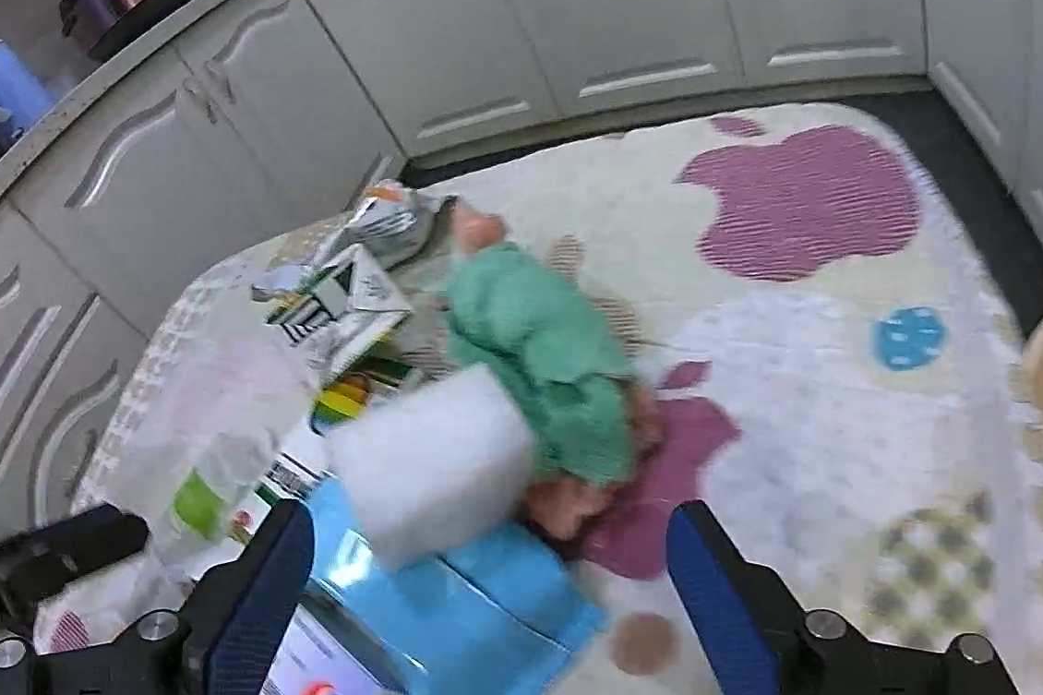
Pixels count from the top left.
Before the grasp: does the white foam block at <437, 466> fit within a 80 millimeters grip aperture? yes
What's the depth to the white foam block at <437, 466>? approx. 159 millimeters
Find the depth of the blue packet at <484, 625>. approx. 160 millimeters
